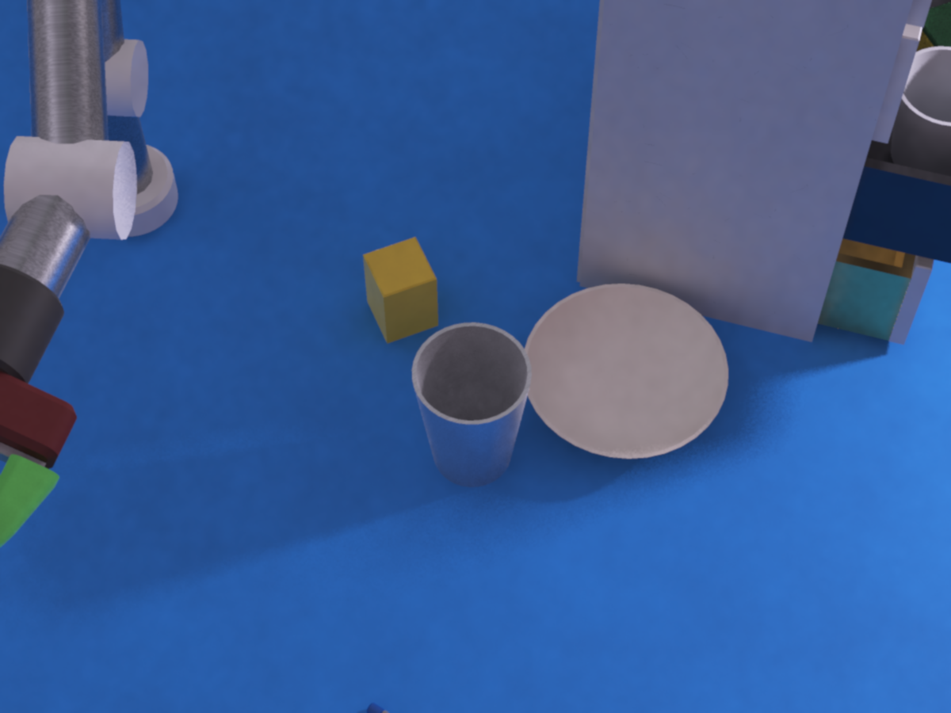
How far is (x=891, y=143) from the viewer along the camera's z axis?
4.364 feet

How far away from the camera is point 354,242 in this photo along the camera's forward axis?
4.704 feet

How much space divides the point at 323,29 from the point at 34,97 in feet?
1.833

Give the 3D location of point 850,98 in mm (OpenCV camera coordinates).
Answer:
(244, -168, 1146)

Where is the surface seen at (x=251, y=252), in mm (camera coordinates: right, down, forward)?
(-181, -84, 1429)

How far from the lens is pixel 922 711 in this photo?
122.0cm

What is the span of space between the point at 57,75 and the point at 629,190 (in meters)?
0.446

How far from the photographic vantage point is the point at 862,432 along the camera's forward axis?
133.8cm

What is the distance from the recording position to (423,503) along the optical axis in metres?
1.307

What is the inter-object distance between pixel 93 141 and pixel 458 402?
1.313 feet

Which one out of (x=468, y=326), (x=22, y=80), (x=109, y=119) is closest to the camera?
(x=468, y=326)

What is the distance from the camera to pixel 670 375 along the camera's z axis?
136.1 centimetres

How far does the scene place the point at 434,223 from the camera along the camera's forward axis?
4.739 feet

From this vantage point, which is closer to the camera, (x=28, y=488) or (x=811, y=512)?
(x=28, y=488)

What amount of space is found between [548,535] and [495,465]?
0.064 m

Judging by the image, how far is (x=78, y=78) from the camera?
1028 millimetres

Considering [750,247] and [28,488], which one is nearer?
[28,488]

